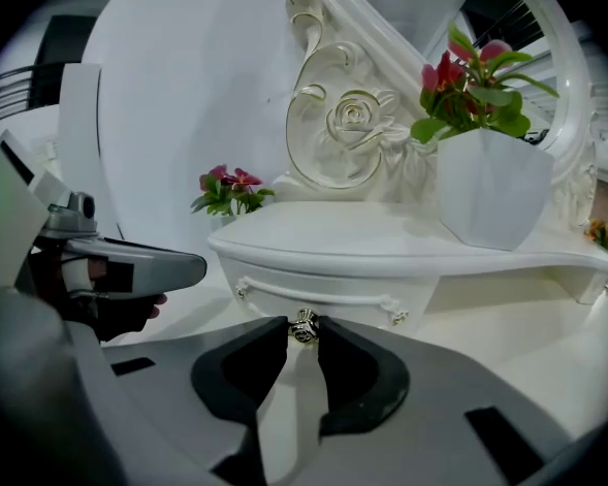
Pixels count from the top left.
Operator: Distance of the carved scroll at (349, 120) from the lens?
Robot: around 130 mm
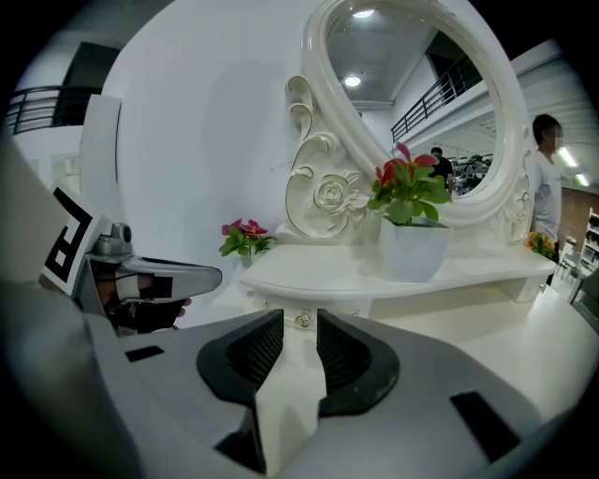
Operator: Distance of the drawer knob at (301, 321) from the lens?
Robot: around 183 mm
